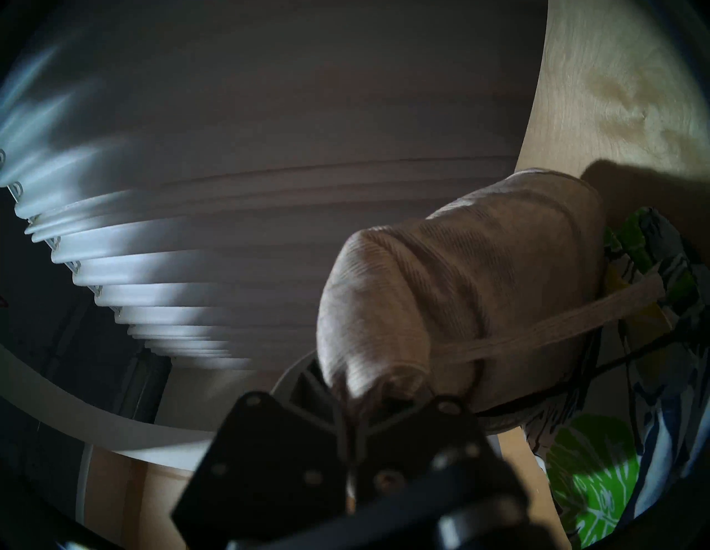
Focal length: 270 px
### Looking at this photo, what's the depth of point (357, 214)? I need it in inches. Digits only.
40.5

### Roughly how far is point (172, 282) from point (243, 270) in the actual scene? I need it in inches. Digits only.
18.0

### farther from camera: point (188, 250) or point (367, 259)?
point (188, 250)

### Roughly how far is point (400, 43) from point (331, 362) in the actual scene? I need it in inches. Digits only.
32.9

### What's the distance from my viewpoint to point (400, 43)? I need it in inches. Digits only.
24.5

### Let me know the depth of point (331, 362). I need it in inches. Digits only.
3.5

